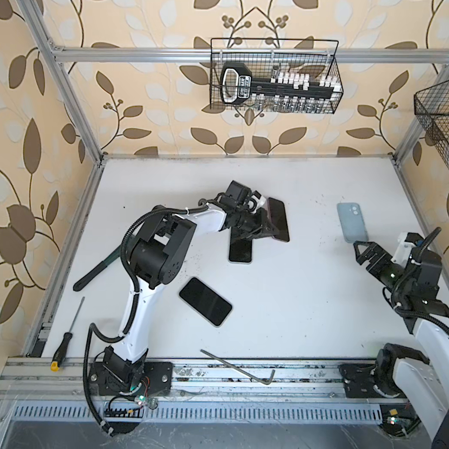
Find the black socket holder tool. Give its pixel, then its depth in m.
(237, 86), 0.852 m
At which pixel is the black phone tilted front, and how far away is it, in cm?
(195, 293), 88.1 cm
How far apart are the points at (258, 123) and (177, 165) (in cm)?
34.3
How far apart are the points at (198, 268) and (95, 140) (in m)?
0.654
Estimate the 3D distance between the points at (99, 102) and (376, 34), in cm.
89.4
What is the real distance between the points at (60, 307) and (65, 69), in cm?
71.2
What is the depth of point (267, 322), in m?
0.846
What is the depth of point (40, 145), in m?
0.922
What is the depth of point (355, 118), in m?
1.127
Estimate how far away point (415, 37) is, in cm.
90.7
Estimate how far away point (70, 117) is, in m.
1.084
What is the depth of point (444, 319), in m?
0.575
